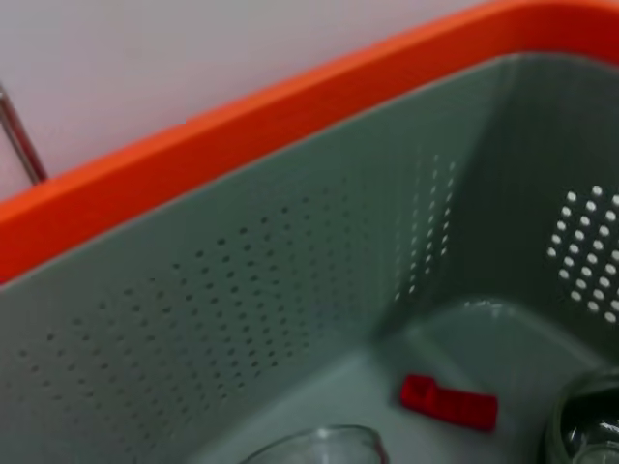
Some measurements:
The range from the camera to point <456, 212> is 0.309m.
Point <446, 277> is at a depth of 0.345m.
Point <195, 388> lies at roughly 0.281m from the camera.
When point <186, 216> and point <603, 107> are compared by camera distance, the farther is point <603, 107>.
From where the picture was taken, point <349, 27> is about 0.236m away.
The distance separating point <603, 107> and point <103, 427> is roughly 0.256m.
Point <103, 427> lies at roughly 0.259m from the camera.
